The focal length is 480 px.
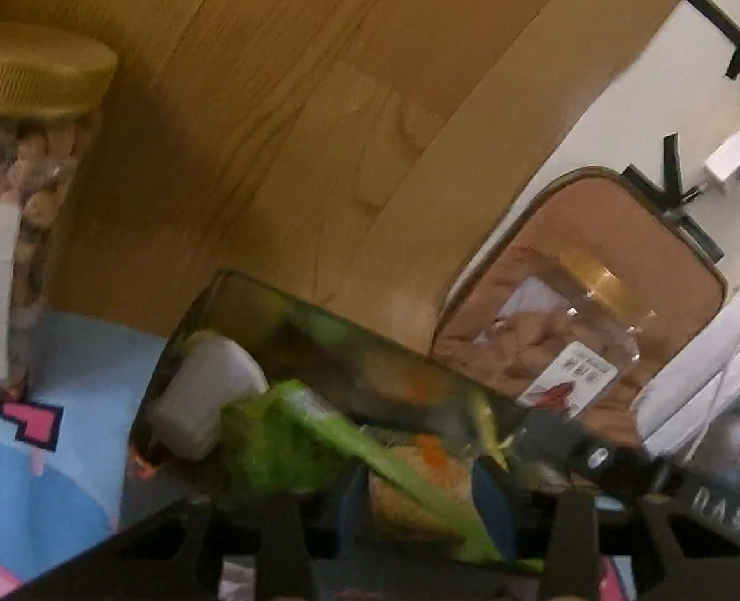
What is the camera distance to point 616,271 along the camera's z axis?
0.395 meters

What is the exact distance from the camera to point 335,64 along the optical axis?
26.0 centimetres

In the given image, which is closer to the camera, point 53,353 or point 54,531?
point 54,531

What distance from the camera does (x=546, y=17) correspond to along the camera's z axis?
25.6cm

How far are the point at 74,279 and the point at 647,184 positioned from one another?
45.7 centimetres

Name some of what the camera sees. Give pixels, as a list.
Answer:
- green snack pouch (353,449)
- dark box (314,360)

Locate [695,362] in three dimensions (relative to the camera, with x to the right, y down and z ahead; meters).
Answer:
(0.442, 0.074, 0.534)

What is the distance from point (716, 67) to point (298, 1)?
34.5cm

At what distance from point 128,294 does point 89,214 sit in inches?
2.40

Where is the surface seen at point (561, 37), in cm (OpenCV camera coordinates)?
(12.1, -18.3, 26.7)

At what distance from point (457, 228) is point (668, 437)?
0.484m

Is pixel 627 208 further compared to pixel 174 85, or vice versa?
pixel 627 208

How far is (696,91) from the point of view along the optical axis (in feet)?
1.019

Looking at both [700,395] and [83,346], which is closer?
[83,346]

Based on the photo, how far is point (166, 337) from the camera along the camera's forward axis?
0.275 meters

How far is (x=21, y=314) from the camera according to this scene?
16.0 cm

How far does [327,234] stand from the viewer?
0.336 meters

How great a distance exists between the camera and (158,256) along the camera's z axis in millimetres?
297
